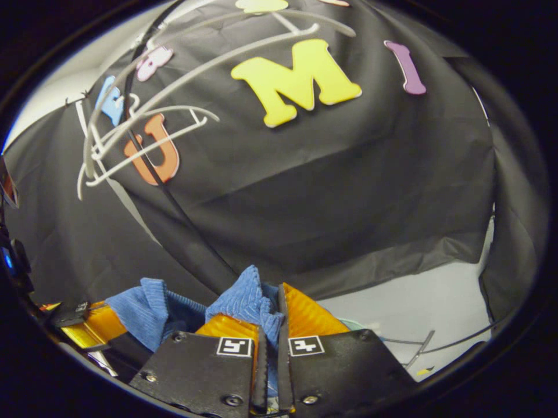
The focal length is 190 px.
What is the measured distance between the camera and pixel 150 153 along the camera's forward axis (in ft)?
1.882

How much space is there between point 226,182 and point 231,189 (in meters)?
0.036

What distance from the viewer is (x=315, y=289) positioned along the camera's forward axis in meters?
0.975

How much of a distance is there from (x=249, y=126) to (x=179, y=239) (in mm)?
654

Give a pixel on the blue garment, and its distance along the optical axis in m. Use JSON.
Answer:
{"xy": [246, 299], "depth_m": 0.097}

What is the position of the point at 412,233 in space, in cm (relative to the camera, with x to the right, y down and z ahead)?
(68.5, 13.3, 76.4)

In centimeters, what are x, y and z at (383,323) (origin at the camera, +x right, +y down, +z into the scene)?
(58.3, 70.1, 70.3)

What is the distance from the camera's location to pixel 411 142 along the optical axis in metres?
0.489

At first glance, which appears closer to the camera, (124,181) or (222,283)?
(124,181)

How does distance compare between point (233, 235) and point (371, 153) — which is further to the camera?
point (233, 235)

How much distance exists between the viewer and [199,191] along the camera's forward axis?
0.672m

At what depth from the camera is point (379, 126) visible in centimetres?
47.3

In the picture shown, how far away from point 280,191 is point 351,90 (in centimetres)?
46.7

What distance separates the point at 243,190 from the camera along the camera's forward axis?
2.163 ft

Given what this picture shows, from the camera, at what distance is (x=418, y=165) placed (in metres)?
0.543

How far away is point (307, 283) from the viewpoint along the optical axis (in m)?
0.961

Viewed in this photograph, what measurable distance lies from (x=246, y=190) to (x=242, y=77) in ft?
1.496
